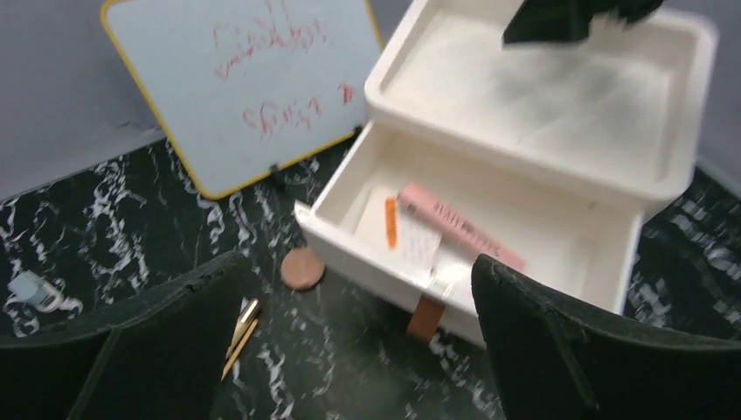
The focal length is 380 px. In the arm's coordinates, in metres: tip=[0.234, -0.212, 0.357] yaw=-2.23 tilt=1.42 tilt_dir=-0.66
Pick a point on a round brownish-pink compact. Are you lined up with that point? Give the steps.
Round brownish-pink compact: pixel (301, 267)
Going straight down, the gripper lands at: (366, 380)
Error right in the image ≈ -0.088 m
Error up in the image ≈ 0.141 m
Image right, in the arm's axes = (cos(yaw), sin(yaw)) = (cos(-2.23), sin(-2.23)) = (-0.612, -0.790)
Image up, in the arm's axes = (-sin(yaw), cos(yaw)) = (0.790, -0.612)
Move = error right * image right + error up * image up = -0.088 * (-0.612, -0.790) + 0.141 * (0.790, -0.612) = (0.165, -0.017) m
Goal = tip + move = (0.234, -0.212) + (0.165, -0.017) = (0.399, -0.229) m
Length of the move = sqrt(0.165^2 + (-0.017)^2) = 0.166 m
Lined up (within 0.02 m)? 0.166 >= 0.02, so no
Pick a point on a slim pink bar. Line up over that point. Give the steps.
Slim pink bar: pixel (415, 199)
Going straight down, the gripper lands at: (366, 380)
Error right in the image ≈ 0.047 m
Error up in the image ≈ 0.129 m
Image right, in the arm's axes = (cos(yaw), sin(yaw)) = (cos(-2.23), sin(-2.23)) = (-0.612, -0.790)
Image up, in the arm's axes = (-sin(yaw), cos(yaw)) = (0.790, -0.612)
Move = error right * image right + error up * image up = 0.047 * (-0.612, -0.790) + 0.129 * (0.790, -0.612) = (0.073, -0.116) m
Goal = tip + move = (0.234, -0.212) + (0.073, -0.116) = (0.307, -0.328) m
Length of the move = sqrt(0.073^2 + (-0.116)^2) = 0.137 m
Lined up before moving (within 0.02 m)? 0.137 >= 0.02, so no
